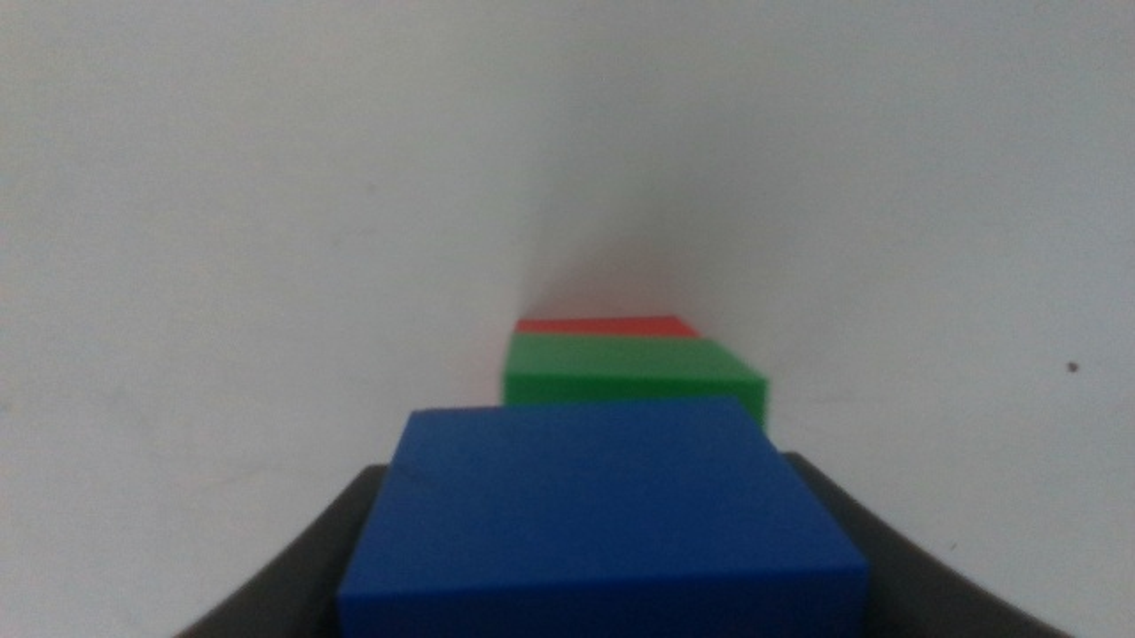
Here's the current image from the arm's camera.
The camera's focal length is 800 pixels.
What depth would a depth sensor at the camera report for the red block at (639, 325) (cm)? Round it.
roughly 25 centimetres
